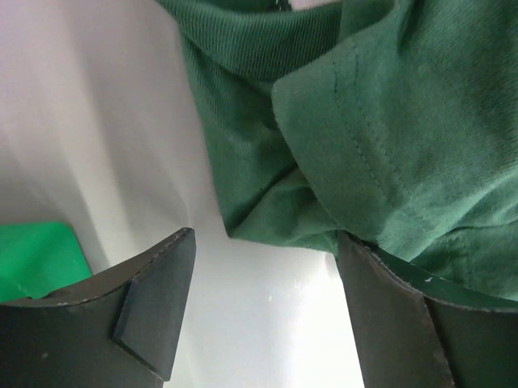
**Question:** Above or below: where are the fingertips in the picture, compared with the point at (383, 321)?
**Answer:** above

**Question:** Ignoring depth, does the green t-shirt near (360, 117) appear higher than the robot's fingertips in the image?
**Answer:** yes

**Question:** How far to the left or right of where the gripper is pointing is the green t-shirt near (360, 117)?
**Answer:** right by 1.2 inches

